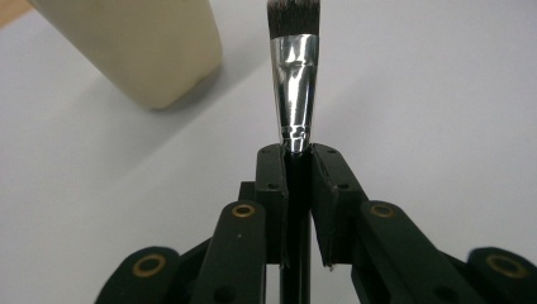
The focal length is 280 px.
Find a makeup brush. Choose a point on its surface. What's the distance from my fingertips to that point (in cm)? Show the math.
Where the fingertips would meet: at (292, 170), depth ≈ 11.4 cm
Makeup brush: at (293, 15), depth ≈ 9.0 cm
Ahead = object depth − fingertip depth = 9.0 − 11.4 = -2.4 cm
Right of the fingertips ≈ -0.2 cm
Down from the fingertips ≈ -5.2 cm
Total distance = √(ahead² + right² + down²) = √((-2.4)² + (-0.2)² + (-5.2)²) = 5.7 cm
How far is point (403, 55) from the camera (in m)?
0.219
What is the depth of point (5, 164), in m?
0.210
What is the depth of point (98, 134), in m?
0.213
